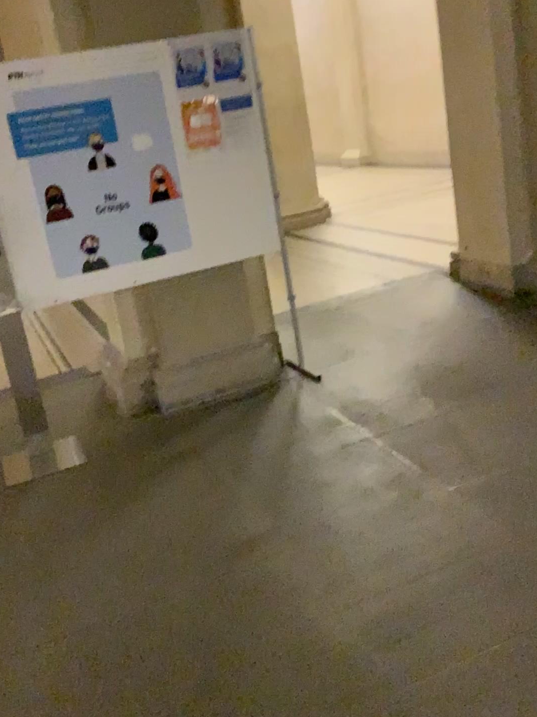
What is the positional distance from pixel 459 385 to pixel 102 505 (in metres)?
1.87

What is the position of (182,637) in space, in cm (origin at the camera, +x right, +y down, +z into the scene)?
(-27, 87, 257)

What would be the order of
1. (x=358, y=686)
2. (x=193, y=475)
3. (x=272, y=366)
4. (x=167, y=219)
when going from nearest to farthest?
(x=358, y=686) < (x=193, y=475) < (x=167, y=219) < (x=272, y=366)

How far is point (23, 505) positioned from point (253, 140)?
7.25 feet

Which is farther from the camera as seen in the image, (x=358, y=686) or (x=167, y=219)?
(x=167, y=219)

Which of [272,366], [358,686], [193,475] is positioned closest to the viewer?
[358,686]

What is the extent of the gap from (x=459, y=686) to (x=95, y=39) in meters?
3.28

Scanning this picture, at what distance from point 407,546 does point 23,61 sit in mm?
2811

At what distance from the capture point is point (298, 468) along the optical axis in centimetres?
355

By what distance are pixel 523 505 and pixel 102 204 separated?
2.45 metres

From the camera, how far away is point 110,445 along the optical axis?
13.6 feet

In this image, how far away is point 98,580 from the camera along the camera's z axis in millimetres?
2938

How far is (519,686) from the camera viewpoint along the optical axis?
216cm

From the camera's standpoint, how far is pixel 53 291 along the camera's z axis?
4002mm

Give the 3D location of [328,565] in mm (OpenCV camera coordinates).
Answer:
(205, 710, 2807)

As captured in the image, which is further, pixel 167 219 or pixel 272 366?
pixel 272 366

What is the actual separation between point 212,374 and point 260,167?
3.91ft

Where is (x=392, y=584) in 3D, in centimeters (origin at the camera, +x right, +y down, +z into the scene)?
(40, 73, 265)

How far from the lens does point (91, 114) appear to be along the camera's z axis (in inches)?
153

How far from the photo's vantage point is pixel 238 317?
4.56m

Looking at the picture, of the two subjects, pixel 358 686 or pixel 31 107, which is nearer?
pixel 358 686

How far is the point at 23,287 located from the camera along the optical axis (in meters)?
3.93

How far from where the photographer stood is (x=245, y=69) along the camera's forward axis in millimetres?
4172
